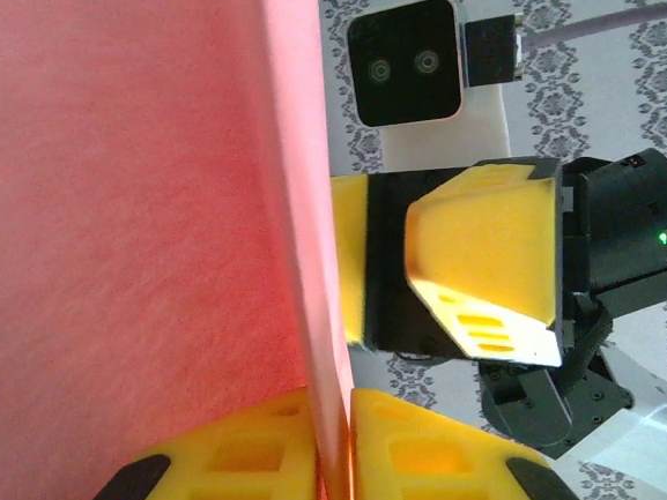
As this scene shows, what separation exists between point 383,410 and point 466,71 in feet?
0.433

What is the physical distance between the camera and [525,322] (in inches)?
3.84

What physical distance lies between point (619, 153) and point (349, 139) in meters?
0.376

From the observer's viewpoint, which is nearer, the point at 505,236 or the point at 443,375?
the point at 505,236

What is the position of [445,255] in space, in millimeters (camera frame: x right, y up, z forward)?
(22, -1, 91)

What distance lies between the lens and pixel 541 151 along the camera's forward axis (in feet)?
2.076

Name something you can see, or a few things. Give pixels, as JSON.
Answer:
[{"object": "pink-red paper", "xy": [134, 194]}]

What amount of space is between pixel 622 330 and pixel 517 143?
293 millimetres

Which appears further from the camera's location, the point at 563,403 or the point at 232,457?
the point at 563,403

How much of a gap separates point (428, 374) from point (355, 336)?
0.612 m

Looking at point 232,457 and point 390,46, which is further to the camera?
point 390,46

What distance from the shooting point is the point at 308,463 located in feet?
0.207

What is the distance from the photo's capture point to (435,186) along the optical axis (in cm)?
16.2

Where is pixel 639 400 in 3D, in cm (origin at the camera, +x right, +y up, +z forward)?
(16.8, -8.3, 24.8)

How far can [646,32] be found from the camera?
57.9cm

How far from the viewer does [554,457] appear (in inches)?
10.22

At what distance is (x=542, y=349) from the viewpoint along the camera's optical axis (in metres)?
0.114

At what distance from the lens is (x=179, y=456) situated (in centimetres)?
6.4
